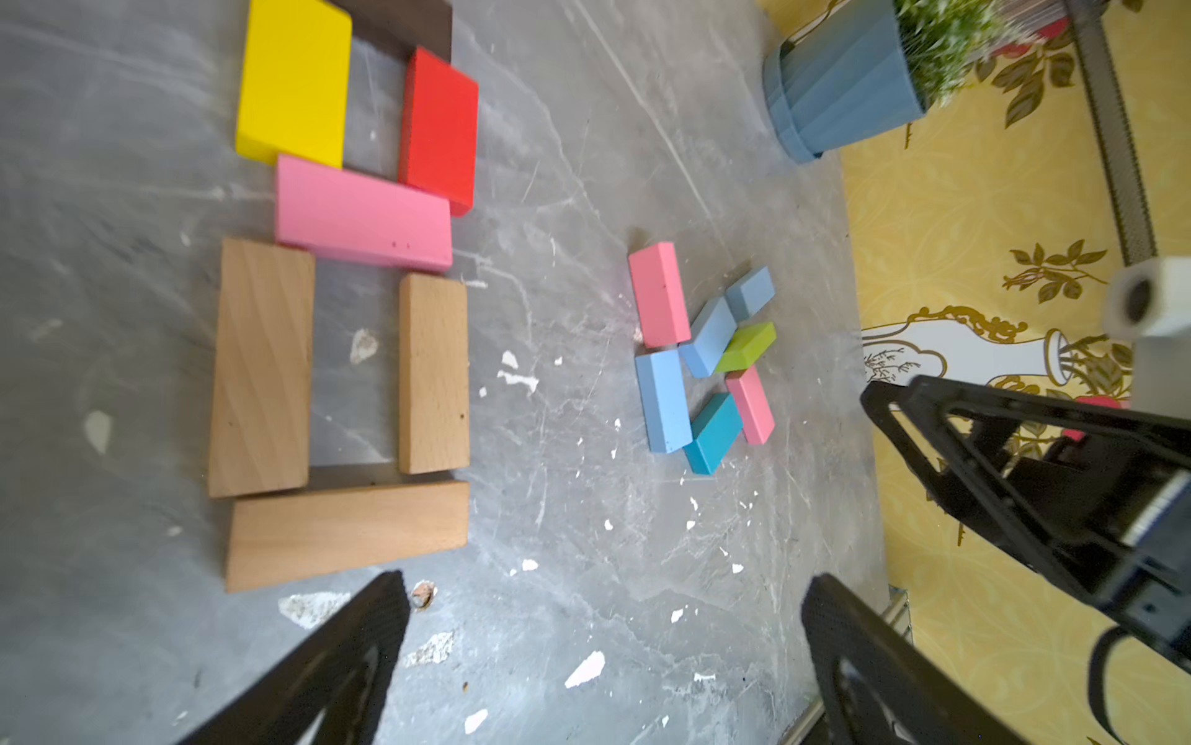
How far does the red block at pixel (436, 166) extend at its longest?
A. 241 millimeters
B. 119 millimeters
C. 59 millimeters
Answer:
C.
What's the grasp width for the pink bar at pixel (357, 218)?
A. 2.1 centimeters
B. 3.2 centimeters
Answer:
B.
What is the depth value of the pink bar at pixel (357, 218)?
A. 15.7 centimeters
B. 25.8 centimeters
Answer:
A.
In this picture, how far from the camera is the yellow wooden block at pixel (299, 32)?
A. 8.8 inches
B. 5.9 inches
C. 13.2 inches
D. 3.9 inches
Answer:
B.
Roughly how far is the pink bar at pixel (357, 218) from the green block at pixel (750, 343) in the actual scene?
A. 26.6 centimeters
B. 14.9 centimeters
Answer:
A.
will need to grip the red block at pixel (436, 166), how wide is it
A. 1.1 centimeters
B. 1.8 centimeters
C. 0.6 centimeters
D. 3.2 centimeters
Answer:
D.
